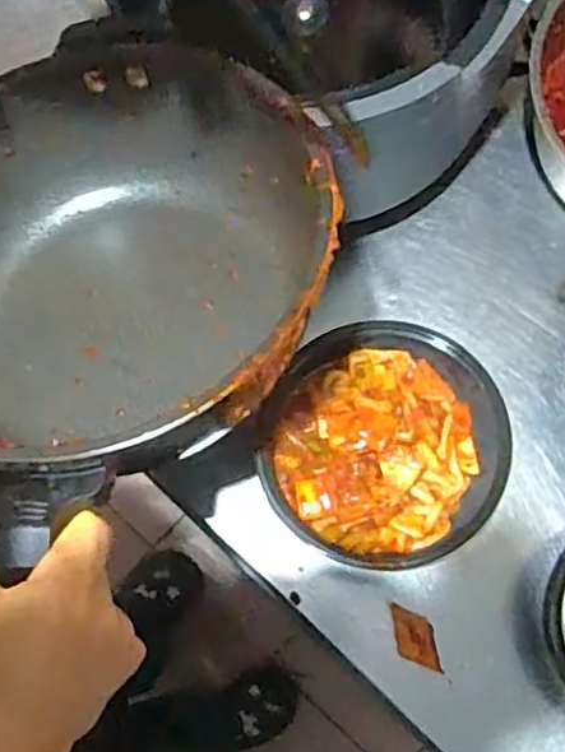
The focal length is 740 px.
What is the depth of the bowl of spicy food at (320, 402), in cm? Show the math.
Edge pixels: (259, 446), (512, 445)
Actual size ≈ 18.6 cm
Size in pixels = √((512 - 259)² + (446 - 445)²) = 253 px
Distance = focal length · actual size / size in pixels = 740 · 18.6 / 253 = 54.4 cm
